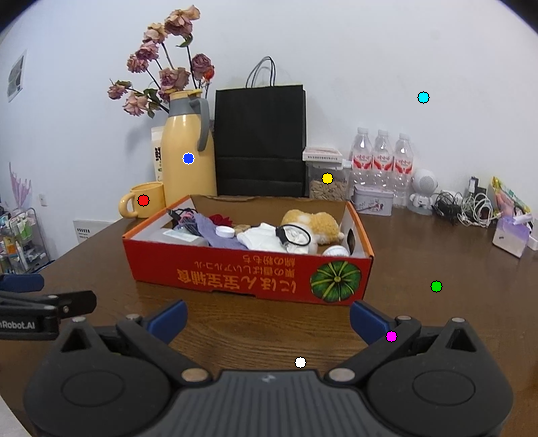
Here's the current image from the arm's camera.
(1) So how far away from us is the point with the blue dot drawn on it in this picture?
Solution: The camera is 53.9 centimetres from the point with the blue dot drawn on it.
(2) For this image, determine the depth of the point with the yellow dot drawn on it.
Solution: Depth: 61.6 centimetres.
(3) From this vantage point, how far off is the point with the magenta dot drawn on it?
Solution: About 7.4 centimetres.
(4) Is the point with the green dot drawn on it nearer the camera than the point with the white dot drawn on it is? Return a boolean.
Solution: false
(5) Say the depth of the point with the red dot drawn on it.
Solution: I'd estimate 57.2 centimetres.
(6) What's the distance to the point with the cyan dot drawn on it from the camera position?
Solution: Depth: 55.1 centimetres.
